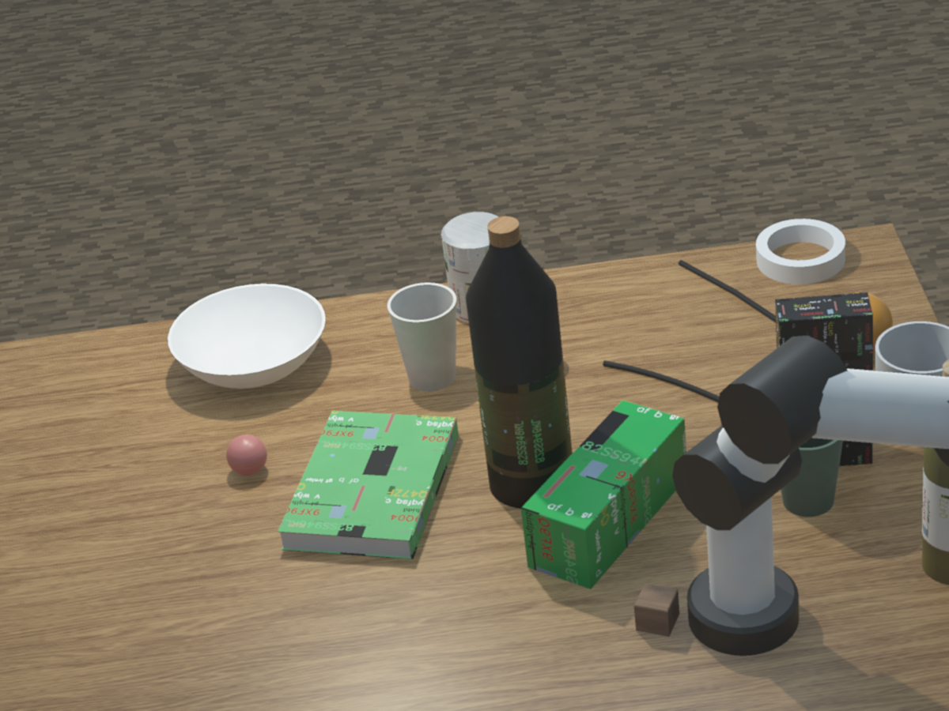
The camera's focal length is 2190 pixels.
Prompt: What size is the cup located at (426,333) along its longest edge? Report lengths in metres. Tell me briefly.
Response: 0.12 m or so.

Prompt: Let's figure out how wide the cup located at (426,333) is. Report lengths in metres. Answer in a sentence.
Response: I'd say 0.06 m.

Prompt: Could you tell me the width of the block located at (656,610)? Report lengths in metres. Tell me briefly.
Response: Around 0.04 m, I'd say.

